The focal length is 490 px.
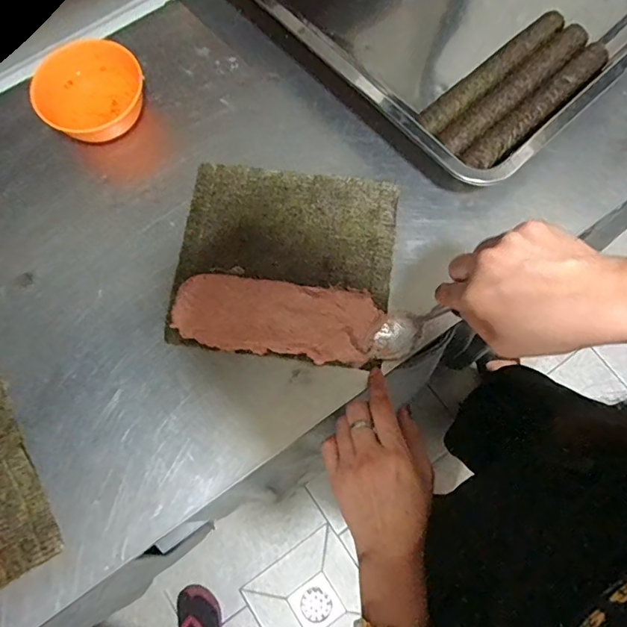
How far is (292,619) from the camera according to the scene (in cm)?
108.8

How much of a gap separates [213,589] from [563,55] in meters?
1.167

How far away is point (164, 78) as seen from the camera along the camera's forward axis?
0.527 metres

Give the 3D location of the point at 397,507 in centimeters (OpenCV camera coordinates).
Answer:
(6.3, 14.7, 36.8)

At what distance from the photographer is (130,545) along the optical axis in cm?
39.7

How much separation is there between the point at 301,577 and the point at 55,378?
0.890m

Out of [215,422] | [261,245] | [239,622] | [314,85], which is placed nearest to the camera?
[215,422]

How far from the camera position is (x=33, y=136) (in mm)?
501

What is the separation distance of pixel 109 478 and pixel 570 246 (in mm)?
389

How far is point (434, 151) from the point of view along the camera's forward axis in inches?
17.22

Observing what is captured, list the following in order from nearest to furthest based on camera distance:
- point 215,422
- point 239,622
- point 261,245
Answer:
point 215,422
point 261,245
point 239,622

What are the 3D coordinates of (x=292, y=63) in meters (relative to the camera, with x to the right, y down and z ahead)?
(-0.023, -0.269, 0.524)

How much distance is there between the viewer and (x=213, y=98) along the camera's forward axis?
0.516 metres

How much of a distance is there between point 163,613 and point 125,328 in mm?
919

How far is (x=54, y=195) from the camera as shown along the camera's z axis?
19.15 inches

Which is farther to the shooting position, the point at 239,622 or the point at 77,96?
the point at 239,622

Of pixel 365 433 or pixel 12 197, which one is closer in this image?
pixel 365 433

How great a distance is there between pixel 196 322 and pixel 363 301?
0.497 ft

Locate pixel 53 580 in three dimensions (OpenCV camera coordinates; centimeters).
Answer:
(-20.8, 21.3, 38.9)

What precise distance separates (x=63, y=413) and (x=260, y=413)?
17.2 centimetres

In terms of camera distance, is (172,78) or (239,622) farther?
(239,622)

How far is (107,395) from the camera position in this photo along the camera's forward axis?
430 millimetres

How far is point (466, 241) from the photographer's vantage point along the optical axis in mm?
463
